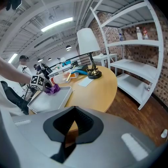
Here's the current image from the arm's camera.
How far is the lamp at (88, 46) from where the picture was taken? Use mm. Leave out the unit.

297

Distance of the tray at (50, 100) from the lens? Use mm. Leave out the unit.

300

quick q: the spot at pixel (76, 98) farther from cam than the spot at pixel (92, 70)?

No.

